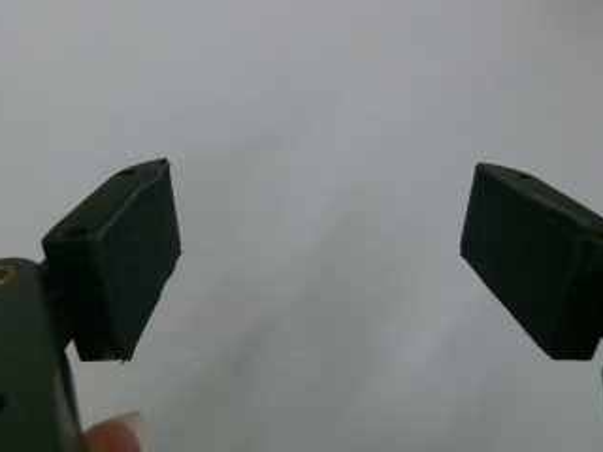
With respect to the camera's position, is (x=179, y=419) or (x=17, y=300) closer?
(x=17, y=300)

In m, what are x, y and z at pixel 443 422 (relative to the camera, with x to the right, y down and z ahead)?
(0.050, 0.069, 0.143)

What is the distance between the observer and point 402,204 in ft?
0.603

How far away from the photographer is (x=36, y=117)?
0.663 ft

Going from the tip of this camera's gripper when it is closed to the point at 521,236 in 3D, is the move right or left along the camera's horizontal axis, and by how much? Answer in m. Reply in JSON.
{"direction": "right", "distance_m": 0.045}

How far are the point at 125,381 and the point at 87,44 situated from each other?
0.186 metres

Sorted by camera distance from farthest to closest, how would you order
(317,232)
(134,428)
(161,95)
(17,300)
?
(161,95) → (317,232) → (134,428) → (17,300)

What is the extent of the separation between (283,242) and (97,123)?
11.4cm

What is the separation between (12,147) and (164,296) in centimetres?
11.1

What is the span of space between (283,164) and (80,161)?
0.314 feet

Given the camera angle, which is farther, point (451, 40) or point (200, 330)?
point (451, 40)

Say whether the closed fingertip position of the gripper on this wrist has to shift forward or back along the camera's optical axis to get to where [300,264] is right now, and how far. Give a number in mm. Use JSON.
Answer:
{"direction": "forward", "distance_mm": 61}

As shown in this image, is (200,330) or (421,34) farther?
(421,34)

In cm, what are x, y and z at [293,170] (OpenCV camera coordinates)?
(-0.4, -2.6, 19.1)

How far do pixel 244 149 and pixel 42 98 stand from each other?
11.0 centimetres

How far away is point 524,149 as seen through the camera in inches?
7.86

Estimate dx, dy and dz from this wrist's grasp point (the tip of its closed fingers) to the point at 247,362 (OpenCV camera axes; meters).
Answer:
(-0.024, 0.055, 0.043)

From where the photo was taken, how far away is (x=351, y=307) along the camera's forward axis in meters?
0.161

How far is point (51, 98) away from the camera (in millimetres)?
208

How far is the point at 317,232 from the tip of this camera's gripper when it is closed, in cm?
6.9

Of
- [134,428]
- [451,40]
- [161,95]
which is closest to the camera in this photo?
[134,428]

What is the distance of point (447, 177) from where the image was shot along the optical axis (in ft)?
0.626

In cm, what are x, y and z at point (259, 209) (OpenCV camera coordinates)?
(-1.9, -0.7, 18.1)

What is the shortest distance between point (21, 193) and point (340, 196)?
14.3 cm

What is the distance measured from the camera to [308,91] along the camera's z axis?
0.702 feet

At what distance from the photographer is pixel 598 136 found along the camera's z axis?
0.205m

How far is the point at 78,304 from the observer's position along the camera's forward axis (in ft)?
0.247
